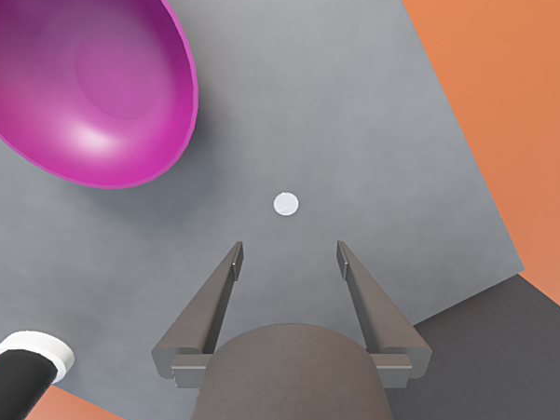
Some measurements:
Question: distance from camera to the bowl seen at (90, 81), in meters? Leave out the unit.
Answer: 0.214

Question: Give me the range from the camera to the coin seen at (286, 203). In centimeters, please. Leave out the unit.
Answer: 26.5

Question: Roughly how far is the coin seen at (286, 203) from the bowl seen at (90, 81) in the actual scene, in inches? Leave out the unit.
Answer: 7.9

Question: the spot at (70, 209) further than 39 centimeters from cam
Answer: No

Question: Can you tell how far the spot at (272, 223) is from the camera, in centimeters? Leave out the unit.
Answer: 27.7

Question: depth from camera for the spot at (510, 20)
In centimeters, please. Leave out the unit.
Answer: 89.5

